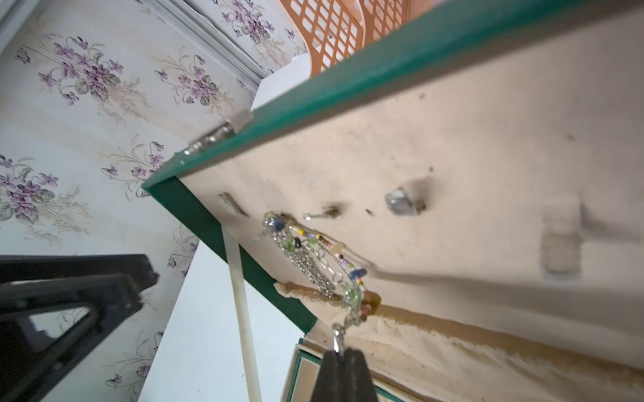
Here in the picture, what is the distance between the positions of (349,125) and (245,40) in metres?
0.721

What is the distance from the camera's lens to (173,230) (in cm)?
64.3

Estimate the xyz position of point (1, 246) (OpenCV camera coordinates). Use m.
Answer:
(-0.495, 0.065, 0.481)

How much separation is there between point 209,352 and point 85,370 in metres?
0.281

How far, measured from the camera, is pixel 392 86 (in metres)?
0.064

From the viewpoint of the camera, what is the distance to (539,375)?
0.368 ft

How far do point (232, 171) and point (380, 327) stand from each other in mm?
118

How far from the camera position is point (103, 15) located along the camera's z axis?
1.871ft

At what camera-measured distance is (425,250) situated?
0.106 metres

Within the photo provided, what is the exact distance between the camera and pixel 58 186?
52.6 cm

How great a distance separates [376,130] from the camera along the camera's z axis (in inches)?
2.97

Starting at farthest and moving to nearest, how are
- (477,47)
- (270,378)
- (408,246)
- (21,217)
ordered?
(21,217)
(270,378)
(408,246)
(477,47)

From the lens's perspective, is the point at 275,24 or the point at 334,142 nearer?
the point at 334,142

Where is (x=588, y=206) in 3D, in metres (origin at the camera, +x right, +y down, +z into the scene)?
(0.059, 0.001, 0.061)

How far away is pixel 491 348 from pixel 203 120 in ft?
2.315

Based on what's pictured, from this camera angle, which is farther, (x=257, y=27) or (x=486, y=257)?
(x=257, y=27)

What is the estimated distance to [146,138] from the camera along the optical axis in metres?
0.615
